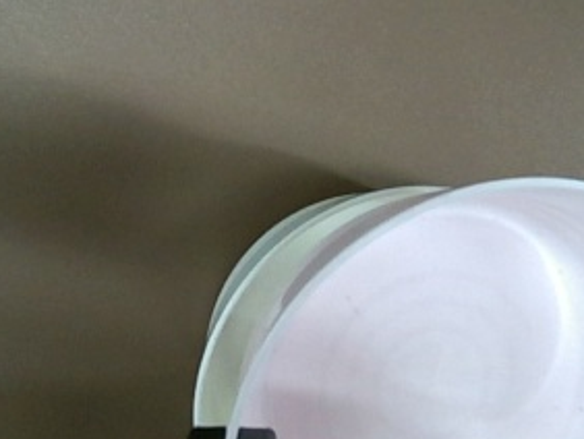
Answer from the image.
range the spot at column 21, row 9 to the spot at column 94, row 94 (centimetres) ... 3.1
depth of the spot at column 216, row 326 (centimetres) ... 22.3
camera depth of the spot at column 21, row 9 (centimetres) ... 21.9
